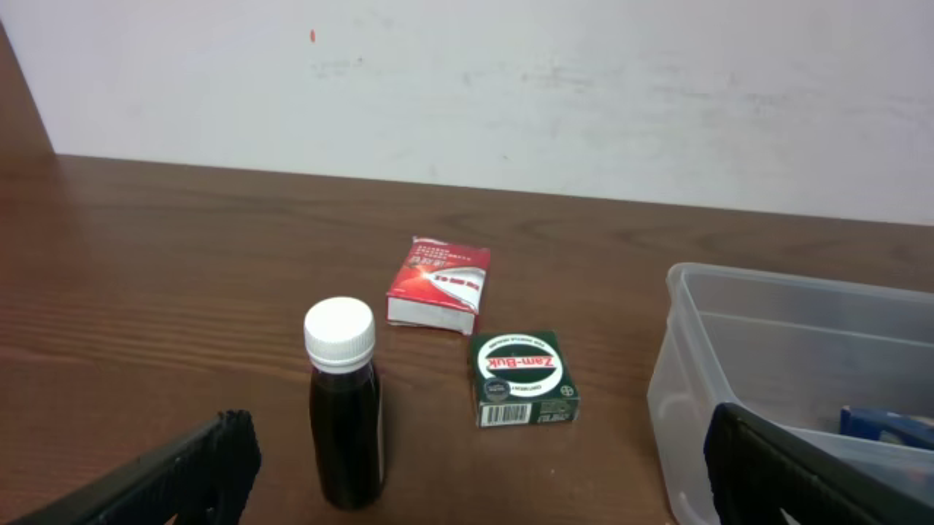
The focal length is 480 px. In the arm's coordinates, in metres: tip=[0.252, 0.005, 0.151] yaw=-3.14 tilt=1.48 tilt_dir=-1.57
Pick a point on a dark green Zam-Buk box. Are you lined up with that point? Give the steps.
Dark green Zam-Buk box: pixel (523, 384)
Where the gripper would land if it went straight down: below the image
Error right in the image ≈ 0.045 m
Error up in the image ≈ 0.150 m
Image right, in the arm's axes = (cos(yaw), sin(yaw)) = (cos(-3.14), sin(-3.14)) = (-1.000, -0.002)
Image up, in the arm's axes = (-sin(yaw), cos(yaw)) = (0.002, -1.000)
Move = error right * image right + error up * image up = 0.045 * (-1.000, -0.002) + 0.150 * (0.002, -1.000) = (-0.045, -0.150) m
New position = tip + move = (0.252, 0.005) + (-0.045, -0.150) = (0.207, -0.145) m
Distance to move = sqrt((-0.045)^2 + (-0.150)^2) = 0.157 m
Lined up (within 0.02 m)? 0.157 >= 0.02, so no
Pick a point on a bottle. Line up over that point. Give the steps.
Bottle: pixel (345, 400)
Where the gripper would land if it went straight down: below the image
Error right in the image ≈ -0.048 m
Error up in the image ≈ 0.082 m
Image right, in the arm's axes = (cos(yaw), sin(yaw)) = (cos(-3.14), sin(-3.14)) = (-1.000, -0.002)
Image up, in the arm's axes = (-sin(yaw), cos(yaw)) = (0.002, -1.000)
Move = error right * image right + error up * image up = -0.048 * (-1.000, -0.002) + 0.082 * (0.002, -1.000) = (0.048, -0.082) m
New position = tip + move = (0.252, 0.005) + (0.048, -0.082) = (0.300, -0.077) m
Distance to move = sqrt(0.048^2 + (-0.082)^2) = 0.095 m
Lined up already (within 0.02 m)? 0.095 >= 0.02, so no
